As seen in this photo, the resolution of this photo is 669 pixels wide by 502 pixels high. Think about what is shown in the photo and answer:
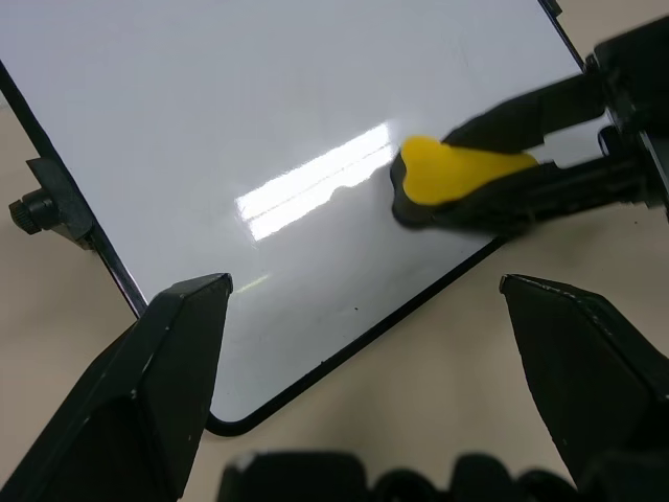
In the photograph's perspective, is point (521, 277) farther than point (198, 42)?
No

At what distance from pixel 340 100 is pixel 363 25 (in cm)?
4.6

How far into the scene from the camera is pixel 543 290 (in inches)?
3.47

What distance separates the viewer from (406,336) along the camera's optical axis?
0.174 metres

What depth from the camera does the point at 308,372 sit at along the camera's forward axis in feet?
0.524

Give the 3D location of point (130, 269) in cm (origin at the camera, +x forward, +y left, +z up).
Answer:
(14.3, 7.1, -0.6)

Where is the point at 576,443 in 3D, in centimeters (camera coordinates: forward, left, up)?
(7.5, -4.4, -3.5)

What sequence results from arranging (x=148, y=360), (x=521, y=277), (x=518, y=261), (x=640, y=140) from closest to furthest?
1. (x=148, y=360)
2. (x=521, y=277)
3. (x=640, y=140)
4. (x=518, y=261)

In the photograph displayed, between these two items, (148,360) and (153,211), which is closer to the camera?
(148,360)

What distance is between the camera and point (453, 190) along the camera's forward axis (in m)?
0.175

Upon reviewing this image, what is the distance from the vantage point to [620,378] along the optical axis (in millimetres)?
64

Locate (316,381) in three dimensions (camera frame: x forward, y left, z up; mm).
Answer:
(160, 7, -50)

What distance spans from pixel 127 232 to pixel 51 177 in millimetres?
29

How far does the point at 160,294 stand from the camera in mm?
75

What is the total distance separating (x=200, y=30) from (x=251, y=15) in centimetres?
2.5

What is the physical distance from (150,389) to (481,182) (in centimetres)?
15.3

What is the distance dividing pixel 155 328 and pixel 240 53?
0.489ft

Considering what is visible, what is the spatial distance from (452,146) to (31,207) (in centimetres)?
16.1

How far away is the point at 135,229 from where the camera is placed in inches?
5.75

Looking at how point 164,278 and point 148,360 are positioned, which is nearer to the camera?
point 148,360

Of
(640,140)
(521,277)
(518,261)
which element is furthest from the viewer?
(518,261)

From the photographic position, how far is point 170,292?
7.6 cm

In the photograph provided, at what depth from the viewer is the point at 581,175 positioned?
15.4 cm
